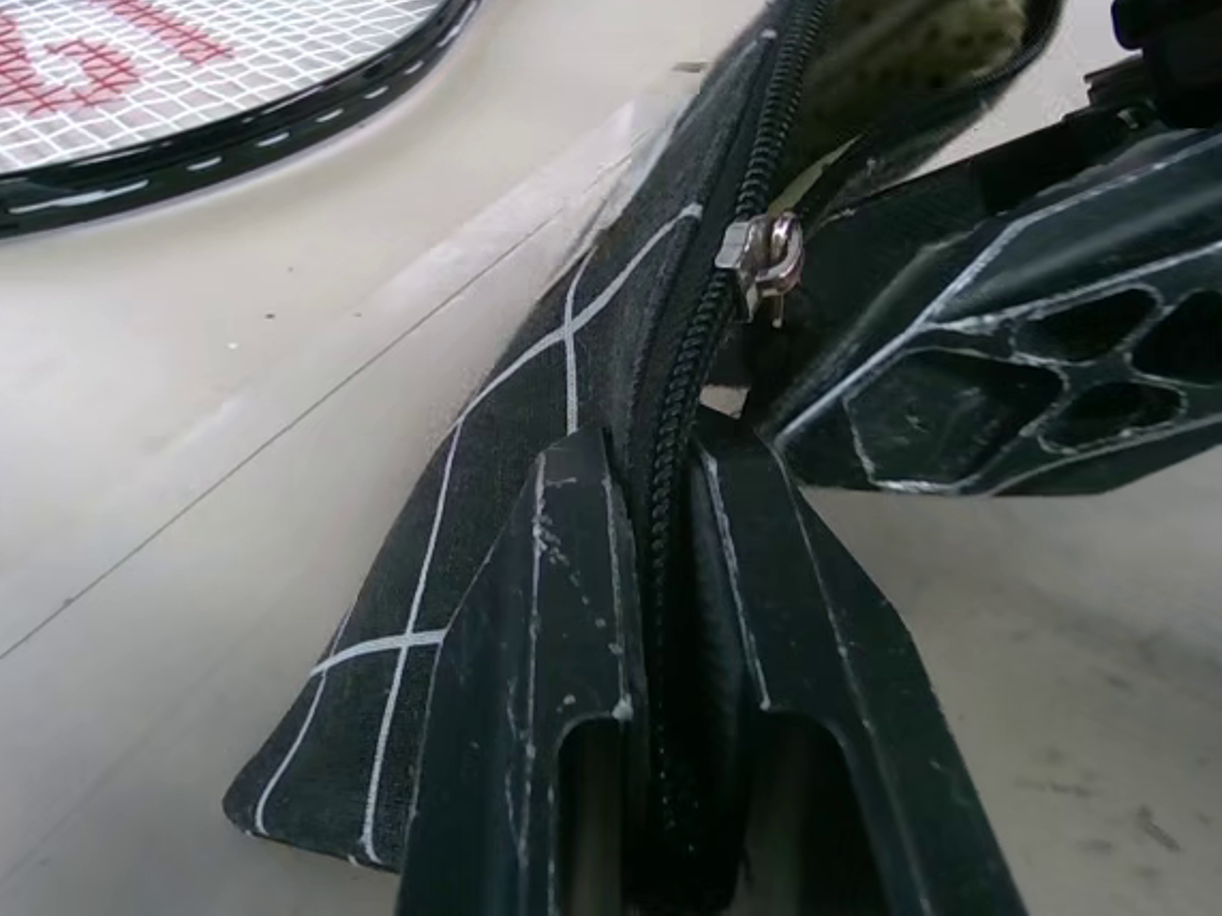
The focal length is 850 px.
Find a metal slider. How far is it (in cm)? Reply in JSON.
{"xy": [765, 247], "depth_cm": 8.2}
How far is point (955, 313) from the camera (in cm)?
8.2
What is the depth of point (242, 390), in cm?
22.0
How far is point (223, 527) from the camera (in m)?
0.189
